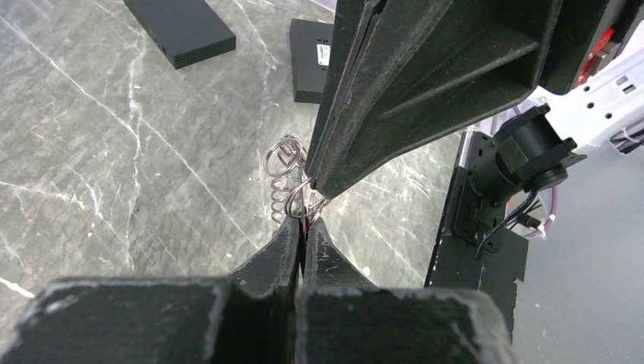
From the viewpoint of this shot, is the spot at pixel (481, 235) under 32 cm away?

No

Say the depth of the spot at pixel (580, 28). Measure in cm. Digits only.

8.4

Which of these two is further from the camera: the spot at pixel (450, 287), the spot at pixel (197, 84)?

spot at pixel (197, 84)

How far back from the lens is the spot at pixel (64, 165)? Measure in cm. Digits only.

36.8

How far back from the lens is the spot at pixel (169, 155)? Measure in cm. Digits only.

40.3

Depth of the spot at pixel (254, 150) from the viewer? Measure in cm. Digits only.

43.3

